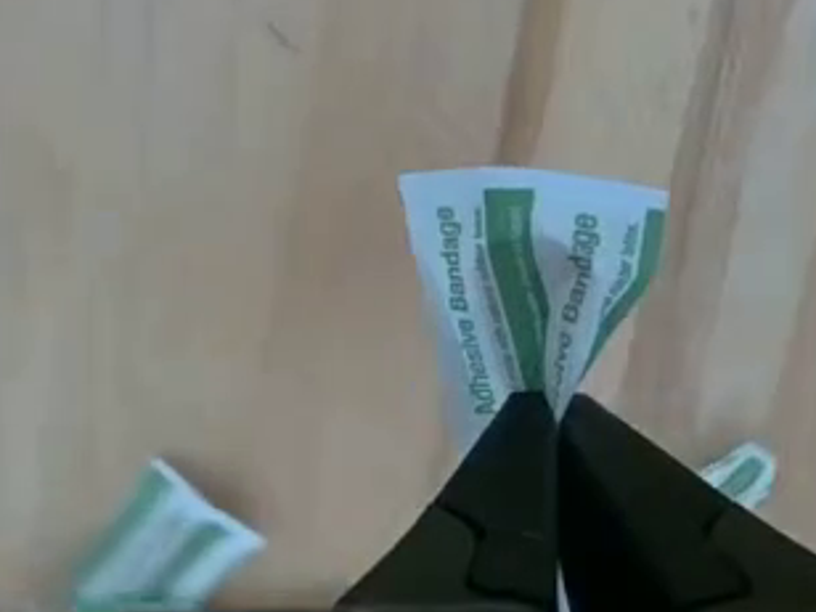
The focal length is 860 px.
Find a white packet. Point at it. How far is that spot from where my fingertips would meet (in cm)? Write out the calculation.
Where the fingertips would meet: at (545, 423), depth ≈ 11.0 cm
White packet: at (539, 239), depth ≈ 10.4 cm
Ahead = object depth - fingertip depth = 10.4 - 11.0 = -0.6 cm
Right of the fingertips ≈ -0.1 cm
Down from the fingertips ≈ -2.3 cm
Distance = √(ahead² + right² + down²) = √((-0.6)² + (-0.1)² + (-2.3)²) = 2.4 cm
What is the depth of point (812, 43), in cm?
21.8
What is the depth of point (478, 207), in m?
0.104
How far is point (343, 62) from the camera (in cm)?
19.5
